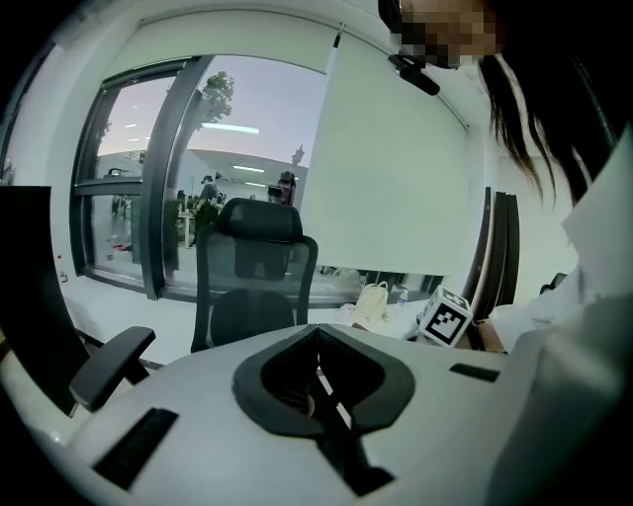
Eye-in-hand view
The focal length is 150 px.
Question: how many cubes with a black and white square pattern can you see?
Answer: there's just one.

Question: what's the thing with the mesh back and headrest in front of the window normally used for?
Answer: sitting on

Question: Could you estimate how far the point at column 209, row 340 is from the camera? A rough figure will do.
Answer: 17 inches

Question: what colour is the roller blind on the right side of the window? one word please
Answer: white

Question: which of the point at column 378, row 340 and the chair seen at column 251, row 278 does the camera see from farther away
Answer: the chair seen at column 251, row 278

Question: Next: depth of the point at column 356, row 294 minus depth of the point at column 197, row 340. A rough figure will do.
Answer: 33 inches

